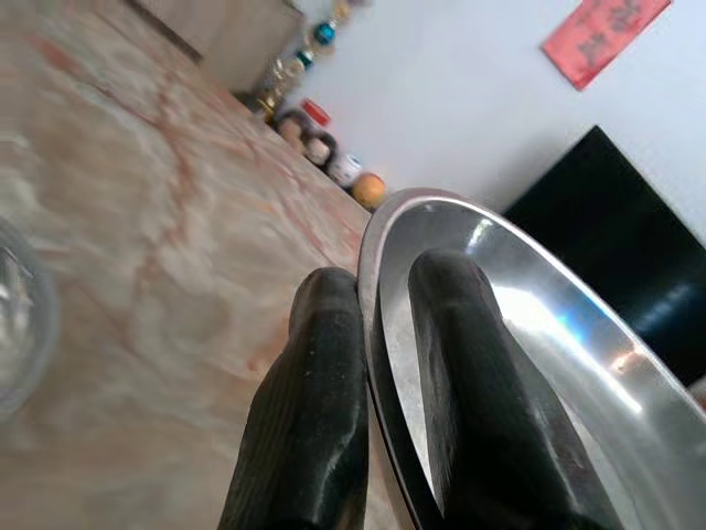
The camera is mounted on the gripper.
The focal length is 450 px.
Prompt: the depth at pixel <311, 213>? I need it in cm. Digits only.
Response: 64

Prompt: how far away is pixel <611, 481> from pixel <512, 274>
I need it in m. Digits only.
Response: 0.09

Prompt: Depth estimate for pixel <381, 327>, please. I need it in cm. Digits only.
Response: 9

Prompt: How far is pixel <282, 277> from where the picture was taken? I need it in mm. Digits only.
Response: 449

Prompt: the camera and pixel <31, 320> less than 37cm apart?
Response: yes

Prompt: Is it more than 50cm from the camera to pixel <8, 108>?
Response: no

